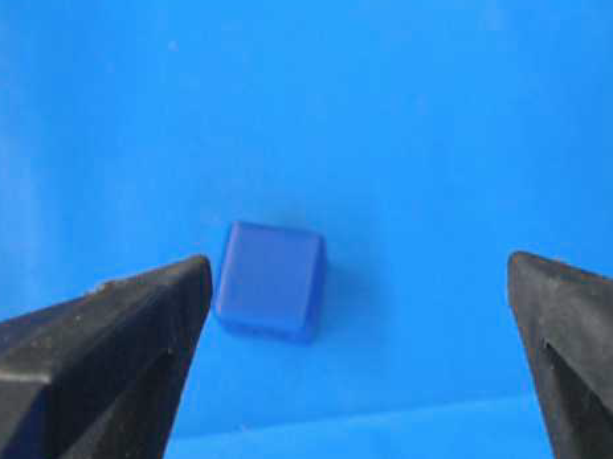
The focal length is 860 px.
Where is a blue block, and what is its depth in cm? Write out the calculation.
Pixel: (273, 266)
Edge pixels: (262, 334), (278, 228)
Size in the image = √((278 − 262)² + (334 − 228)²) = 107 px
Physical size ≈ 4.4 cm
Depth = focal length × physical size ÷ size in the image = 860 × 4.4 ÷ 107 = 35.4 cm
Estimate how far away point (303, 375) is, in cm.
37.4
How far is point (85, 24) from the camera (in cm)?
42.4
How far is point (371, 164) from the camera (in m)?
0.407
